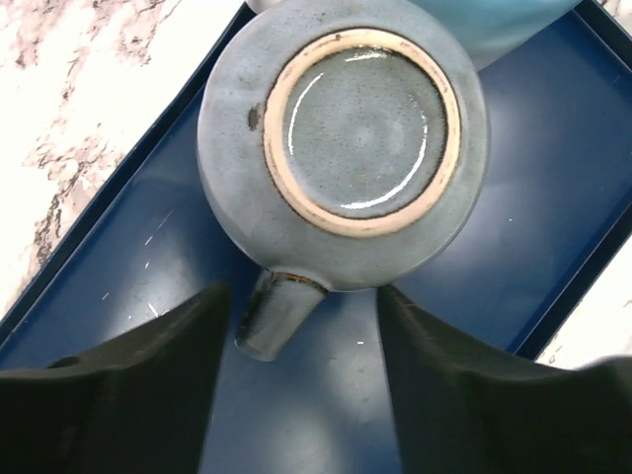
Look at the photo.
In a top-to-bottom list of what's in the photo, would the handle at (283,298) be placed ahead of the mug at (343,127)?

no

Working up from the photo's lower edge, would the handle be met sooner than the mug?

yes

